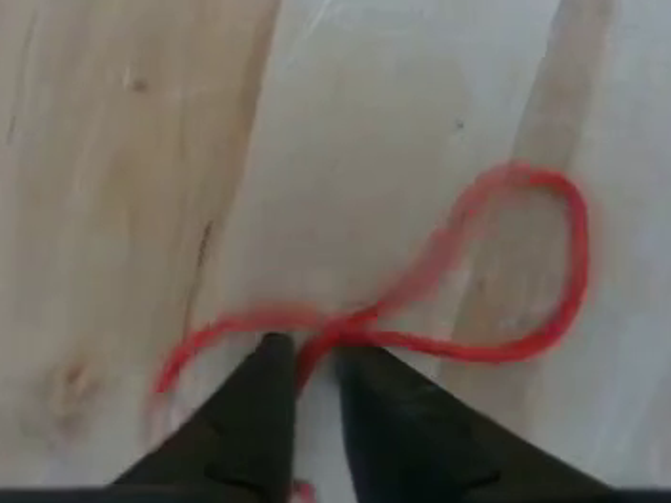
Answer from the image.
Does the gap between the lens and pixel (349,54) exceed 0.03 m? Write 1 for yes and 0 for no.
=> 1
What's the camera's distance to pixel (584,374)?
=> 0.081 m
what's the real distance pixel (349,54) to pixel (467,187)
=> 0.020 m
